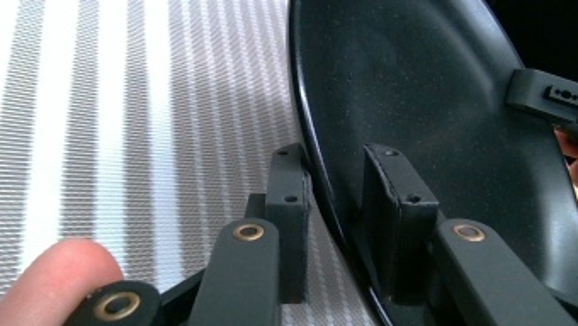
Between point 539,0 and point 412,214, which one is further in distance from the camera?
point 539,0

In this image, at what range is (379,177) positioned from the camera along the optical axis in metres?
0.088

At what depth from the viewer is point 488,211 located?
0.609 feet

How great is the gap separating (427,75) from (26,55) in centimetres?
19.1

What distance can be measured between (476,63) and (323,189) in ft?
0.579

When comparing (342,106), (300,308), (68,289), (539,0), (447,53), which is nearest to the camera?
(68,289)

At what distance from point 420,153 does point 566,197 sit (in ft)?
0.335

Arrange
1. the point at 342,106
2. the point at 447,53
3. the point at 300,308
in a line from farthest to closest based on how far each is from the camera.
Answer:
the point at 447,53, the point at 300,308, the point at 342,106

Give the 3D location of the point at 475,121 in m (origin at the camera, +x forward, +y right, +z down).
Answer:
(0.206, 0.106, -0.024)

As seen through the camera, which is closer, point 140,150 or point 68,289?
point 68,289

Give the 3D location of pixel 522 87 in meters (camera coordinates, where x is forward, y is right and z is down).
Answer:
(0.212, 0.139, -0.045)

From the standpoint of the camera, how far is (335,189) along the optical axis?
0.317 feet

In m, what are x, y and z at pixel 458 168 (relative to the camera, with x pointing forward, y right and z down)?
(0.188, 0.088, 0.003)

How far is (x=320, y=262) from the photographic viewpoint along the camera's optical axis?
0.203 meters

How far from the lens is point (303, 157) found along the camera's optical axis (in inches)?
3.98

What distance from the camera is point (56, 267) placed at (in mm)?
61

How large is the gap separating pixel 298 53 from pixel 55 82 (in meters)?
0.117

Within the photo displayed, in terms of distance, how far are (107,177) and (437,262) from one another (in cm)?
13.6

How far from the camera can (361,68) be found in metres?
0.172

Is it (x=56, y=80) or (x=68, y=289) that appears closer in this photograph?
(x=68, y=289)

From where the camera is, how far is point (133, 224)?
15.4 centimetres

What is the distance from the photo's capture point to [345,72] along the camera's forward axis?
16.4 cm

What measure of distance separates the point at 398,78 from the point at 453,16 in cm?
6.8
